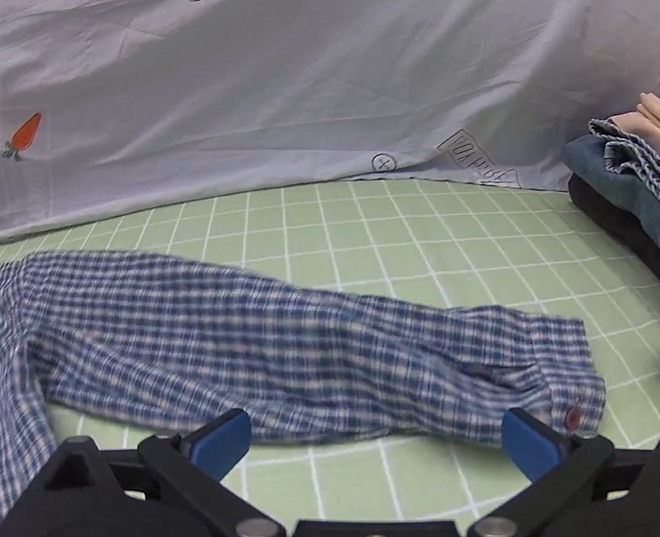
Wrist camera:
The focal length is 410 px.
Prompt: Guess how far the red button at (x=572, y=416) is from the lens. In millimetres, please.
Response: 191mm

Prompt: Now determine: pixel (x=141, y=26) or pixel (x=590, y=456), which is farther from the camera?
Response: Pixel (x=141, y=26)

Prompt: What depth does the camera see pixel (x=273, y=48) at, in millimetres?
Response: 393mm

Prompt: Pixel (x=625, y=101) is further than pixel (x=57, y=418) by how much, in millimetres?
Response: 176mm

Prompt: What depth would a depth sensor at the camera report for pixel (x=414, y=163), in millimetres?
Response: 467mm

